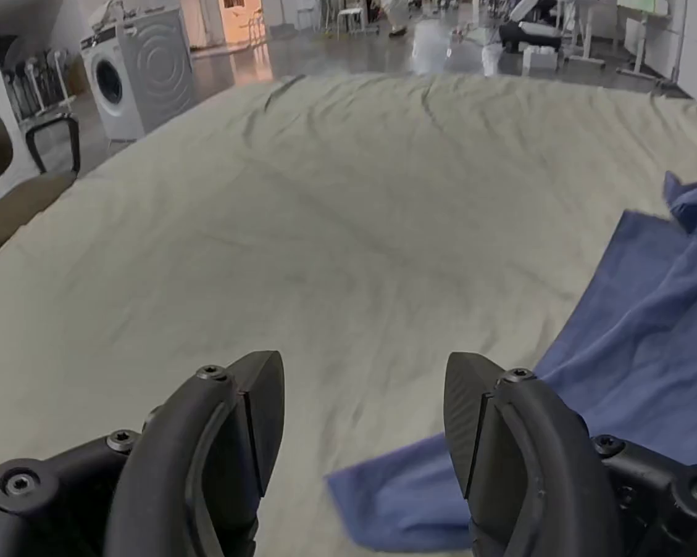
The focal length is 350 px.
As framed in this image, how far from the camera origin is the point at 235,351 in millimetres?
299

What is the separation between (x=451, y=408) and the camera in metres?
0.114

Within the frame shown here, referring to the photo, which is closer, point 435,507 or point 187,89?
point 435,507

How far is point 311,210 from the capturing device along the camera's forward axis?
435 mm

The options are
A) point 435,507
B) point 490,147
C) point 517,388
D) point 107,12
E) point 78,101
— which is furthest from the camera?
point 78,101

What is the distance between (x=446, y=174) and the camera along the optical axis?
1.514ft

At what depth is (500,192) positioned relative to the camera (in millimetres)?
418

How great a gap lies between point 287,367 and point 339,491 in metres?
0.108

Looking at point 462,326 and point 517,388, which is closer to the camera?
point 517,388

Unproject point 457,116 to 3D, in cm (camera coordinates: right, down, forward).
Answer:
(21.5, -31.2, 61.2)

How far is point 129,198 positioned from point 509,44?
3925 millimetres

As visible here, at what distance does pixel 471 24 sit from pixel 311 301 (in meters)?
5.635

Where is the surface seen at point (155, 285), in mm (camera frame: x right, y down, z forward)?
(-218, 16, 366)

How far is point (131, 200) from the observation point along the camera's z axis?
512mm

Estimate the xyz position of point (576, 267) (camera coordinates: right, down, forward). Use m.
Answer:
(0.234, -0.001, 0.314)

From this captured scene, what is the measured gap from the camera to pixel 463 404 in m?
0.103

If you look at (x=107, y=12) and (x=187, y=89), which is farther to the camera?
(x=187, y=89)

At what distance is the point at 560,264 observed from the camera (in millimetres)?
320

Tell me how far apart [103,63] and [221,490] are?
264.2cm

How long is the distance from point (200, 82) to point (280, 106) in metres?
3.897

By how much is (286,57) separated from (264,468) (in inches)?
193.49

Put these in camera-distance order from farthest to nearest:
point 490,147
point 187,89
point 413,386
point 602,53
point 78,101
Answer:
1. point 78,101
2. point 602,53
3. point 187,89
4. point 490,147
5. point 413,386

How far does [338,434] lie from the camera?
241mm
